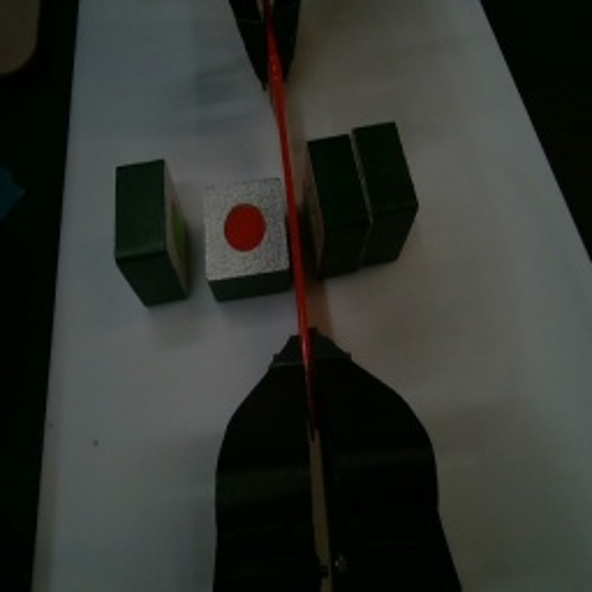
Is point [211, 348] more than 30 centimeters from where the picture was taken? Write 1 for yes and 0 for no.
0
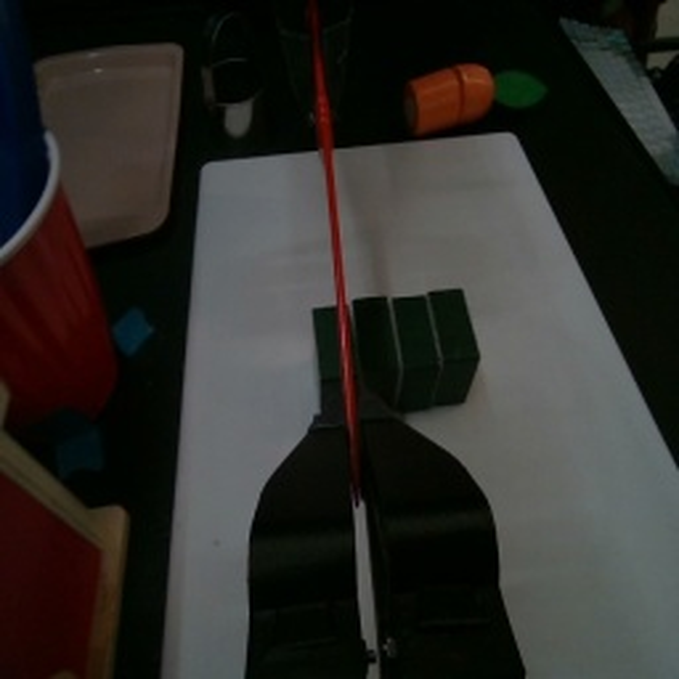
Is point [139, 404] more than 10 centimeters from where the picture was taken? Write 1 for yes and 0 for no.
1
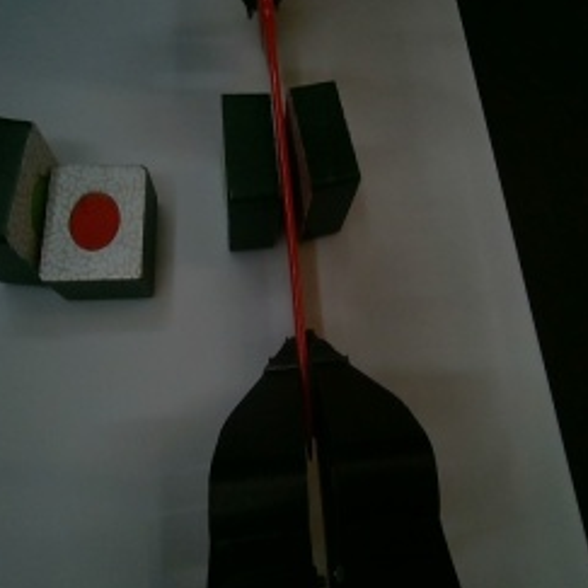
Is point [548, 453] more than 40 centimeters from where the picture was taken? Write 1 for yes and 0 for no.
0
